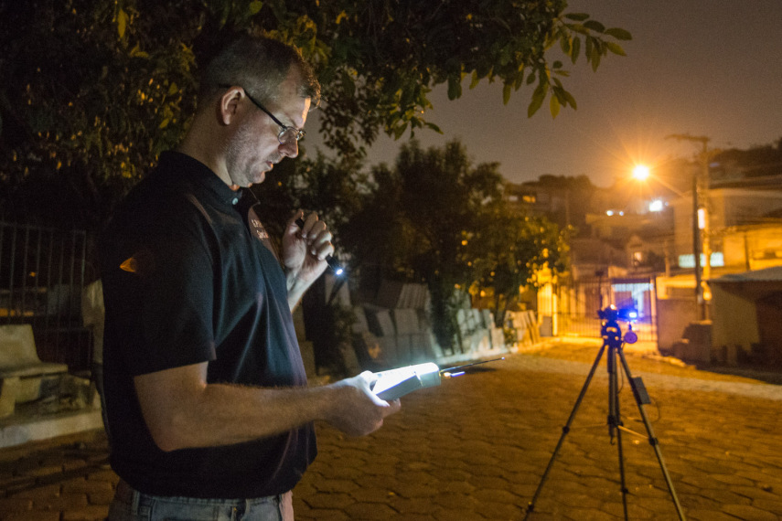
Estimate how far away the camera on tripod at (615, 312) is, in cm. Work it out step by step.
Edge pixels: (597, 314), (638, 313)
Real span ~ 33.6 cm
Span in pixels = sqrt((638 - 597)**2 + (314 - 313)**2) = 41 px
Focal length ~ 510 px
Distance from the camera = focal length * real span / span in pixels = 510 * 33.6 / 41 = 418.0 cm
